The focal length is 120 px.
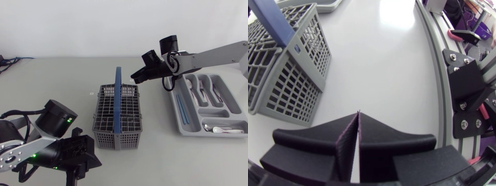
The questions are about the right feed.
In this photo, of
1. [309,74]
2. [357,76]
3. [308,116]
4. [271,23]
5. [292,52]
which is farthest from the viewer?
[357,76]

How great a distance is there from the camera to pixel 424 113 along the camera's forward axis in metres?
0.182

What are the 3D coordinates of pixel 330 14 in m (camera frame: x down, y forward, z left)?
(-0.230, 0.273, 0.118)

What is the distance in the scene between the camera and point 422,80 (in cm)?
20.4

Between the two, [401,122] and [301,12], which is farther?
[401,122]

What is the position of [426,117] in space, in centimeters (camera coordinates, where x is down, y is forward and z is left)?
(4.3, 18.0, -9.1)

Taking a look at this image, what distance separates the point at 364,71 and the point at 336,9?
25.1cm

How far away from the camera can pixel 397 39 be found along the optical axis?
0.785 feet

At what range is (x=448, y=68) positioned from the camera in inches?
6.44

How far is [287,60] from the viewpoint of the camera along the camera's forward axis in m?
0.091

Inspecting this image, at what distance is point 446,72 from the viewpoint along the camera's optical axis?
16.6cm

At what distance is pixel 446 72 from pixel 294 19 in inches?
9.09

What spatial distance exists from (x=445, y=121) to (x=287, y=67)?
22.3 cm

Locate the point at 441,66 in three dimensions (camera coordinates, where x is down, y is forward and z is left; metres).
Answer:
(-0.045, 0.182, -0.127)

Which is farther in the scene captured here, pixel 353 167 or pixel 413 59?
pixel 413 59

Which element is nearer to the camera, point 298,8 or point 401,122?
point 298,8

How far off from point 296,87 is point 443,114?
21.5 cm

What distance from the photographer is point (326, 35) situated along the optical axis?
0.784ft

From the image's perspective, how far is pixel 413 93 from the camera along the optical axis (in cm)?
19.4

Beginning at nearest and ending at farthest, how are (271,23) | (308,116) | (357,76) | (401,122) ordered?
(271,23)
(308,116)
(401,122)
(357,76)

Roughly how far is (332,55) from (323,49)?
0.053m

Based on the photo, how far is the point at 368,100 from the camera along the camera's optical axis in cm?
18.8

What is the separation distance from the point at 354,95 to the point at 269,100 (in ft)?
0.427
